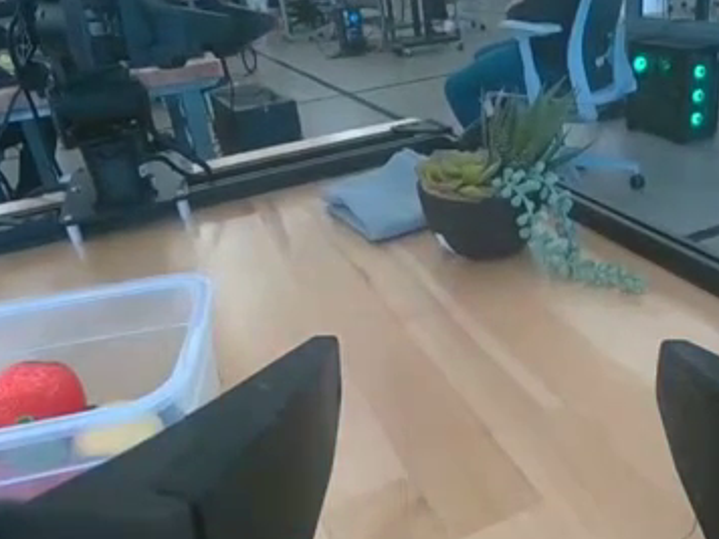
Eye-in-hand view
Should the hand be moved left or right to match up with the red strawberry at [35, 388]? Left
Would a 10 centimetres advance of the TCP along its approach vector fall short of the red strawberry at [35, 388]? Yes
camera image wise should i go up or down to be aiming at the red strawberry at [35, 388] Down
